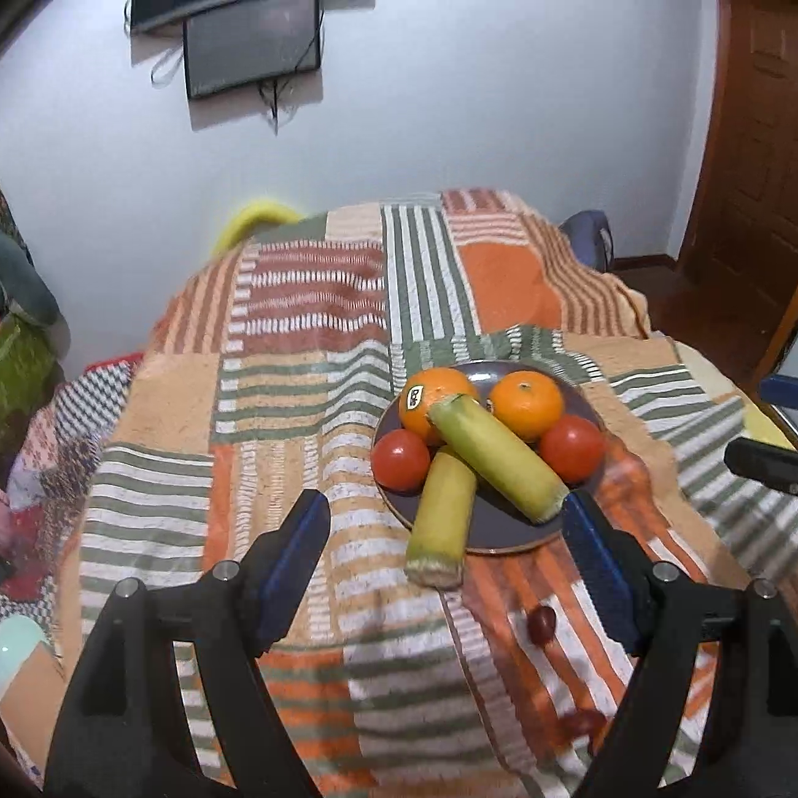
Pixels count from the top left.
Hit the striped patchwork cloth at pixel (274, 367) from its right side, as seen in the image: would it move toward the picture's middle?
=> No.
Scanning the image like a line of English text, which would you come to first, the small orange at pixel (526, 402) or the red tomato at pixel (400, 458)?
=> The red tomato.
